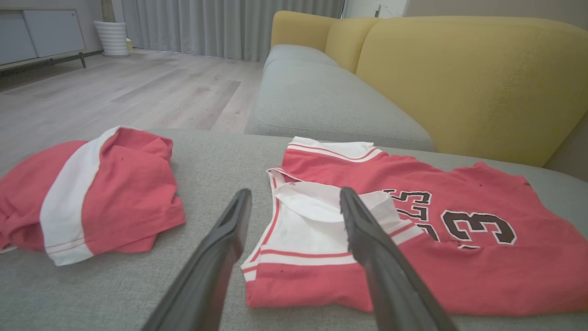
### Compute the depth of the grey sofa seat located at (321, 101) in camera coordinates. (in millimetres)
703 millimetres

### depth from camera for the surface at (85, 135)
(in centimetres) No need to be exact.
105 centimetres

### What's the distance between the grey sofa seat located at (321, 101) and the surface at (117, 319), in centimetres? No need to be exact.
68 centimetres

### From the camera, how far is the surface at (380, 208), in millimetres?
217 millimetres

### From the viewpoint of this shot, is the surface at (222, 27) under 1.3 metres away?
No

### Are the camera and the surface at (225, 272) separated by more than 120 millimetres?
No

